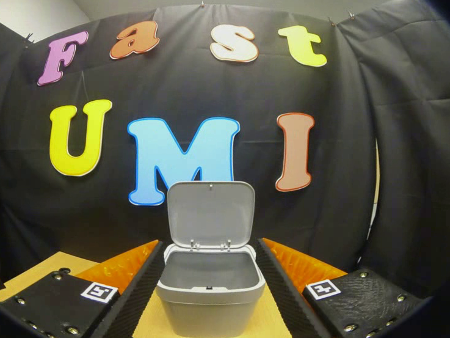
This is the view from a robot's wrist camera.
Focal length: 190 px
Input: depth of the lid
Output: 15.9 in.
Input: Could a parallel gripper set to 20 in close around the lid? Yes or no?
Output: Yes.
